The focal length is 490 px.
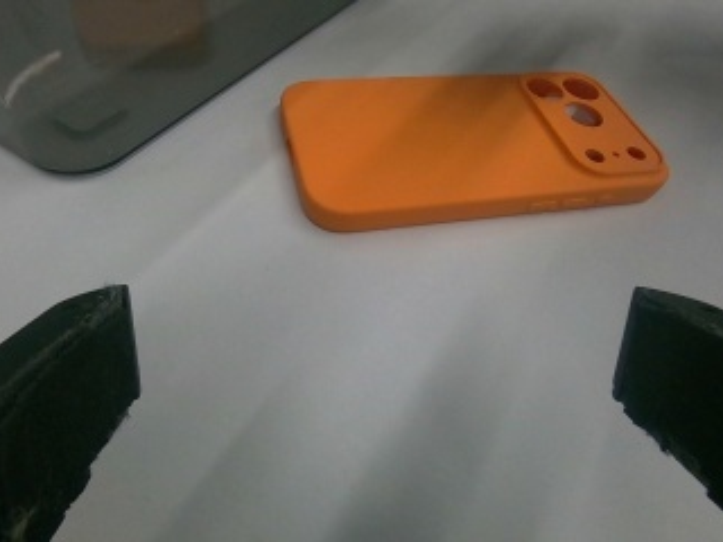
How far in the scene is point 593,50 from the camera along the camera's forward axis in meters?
0.286

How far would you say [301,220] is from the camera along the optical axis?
6.99 inches

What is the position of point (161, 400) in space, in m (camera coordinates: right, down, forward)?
(-0.055, 0.036, 0.132)

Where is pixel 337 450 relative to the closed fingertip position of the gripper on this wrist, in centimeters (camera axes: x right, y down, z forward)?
(-0.9, 4.1, 1.9)

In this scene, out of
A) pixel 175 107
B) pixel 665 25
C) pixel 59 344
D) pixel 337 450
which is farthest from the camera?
pixel 665 25

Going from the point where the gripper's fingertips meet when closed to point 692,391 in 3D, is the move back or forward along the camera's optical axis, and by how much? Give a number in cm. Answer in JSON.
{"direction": "back", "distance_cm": 4.5}

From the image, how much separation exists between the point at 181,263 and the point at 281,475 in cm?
7.5

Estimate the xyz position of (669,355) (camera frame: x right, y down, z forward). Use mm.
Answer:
(43, 12, 70)

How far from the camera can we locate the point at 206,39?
0.758ft

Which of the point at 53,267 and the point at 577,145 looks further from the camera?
the point at 577,145

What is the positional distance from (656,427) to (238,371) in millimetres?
104

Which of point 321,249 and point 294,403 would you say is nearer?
point 294,403

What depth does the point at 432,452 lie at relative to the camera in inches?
5.41

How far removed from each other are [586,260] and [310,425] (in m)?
0.122

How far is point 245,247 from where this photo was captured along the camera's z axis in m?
0.167

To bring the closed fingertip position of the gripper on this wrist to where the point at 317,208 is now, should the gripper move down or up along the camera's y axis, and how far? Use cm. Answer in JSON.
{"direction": "up", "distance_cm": 2.9}

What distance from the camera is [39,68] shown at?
0.199 meters

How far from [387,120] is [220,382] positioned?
122 millimetres

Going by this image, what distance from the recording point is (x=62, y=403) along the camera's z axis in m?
0.066

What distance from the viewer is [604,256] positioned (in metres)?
0.192

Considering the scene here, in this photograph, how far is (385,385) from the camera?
5.76 inches

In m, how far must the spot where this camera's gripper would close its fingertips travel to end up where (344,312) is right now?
0.046

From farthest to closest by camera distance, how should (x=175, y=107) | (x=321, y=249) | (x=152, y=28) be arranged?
1. (x=152, y=28)
2. (x=175, y=107)
3. (x=321, y=249)

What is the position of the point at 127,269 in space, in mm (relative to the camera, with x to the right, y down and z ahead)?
(-75, 0, 153)

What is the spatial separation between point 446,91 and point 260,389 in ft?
0.500

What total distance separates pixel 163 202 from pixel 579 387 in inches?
6.00

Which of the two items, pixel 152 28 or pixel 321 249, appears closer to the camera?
pixel 321 249
